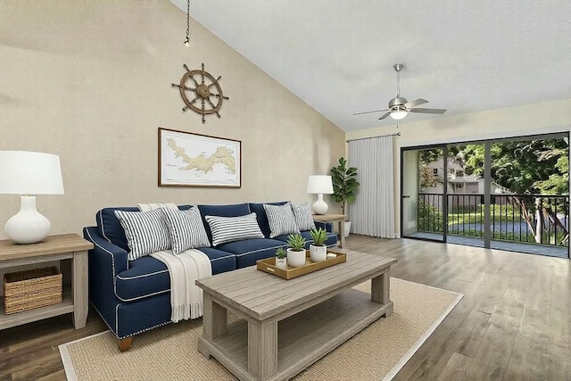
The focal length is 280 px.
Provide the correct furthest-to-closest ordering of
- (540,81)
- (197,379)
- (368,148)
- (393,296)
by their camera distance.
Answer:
(368,148) → (540,81) → (393,296) → (197,379)

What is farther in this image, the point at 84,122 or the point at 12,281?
the point at 84,122

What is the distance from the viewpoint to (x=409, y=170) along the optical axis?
6.17 meters

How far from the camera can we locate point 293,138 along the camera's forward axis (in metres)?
5.08

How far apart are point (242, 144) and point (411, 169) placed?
3969 mm

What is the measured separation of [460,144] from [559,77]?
62.2 inches

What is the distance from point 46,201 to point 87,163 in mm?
498

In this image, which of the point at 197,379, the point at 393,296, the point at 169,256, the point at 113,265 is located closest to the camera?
the point at 197,379

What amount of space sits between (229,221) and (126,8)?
2.64 meters

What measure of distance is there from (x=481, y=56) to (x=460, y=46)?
34 centimetres

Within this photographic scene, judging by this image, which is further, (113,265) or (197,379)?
(113,265)

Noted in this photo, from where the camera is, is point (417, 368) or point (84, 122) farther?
point (84, 122)

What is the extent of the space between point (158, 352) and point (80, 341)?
0.61m

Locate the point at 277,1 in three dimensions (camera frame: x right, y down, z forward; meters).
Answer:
(-0.09, -2.13, 3.21)

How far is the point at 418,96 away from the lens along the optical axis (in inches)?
178

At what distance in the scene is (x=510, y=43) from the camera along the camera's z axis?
3.19m

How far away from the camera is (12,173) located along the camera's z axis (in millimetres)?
1966

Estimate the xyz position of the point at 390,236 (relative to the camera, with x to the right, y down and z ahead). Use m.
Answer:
(2.11, 0.94, 5.73)

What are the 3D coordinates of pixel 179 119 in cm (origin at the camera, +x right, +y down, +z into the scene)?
(-134, -90, 360)

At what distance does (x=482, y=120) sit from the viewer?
472 cm

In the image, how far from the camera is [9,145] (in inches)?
100.0

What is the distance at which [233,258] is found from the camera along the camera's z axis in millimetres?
2529

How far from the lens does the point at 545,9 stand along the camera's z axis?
2.72 metres
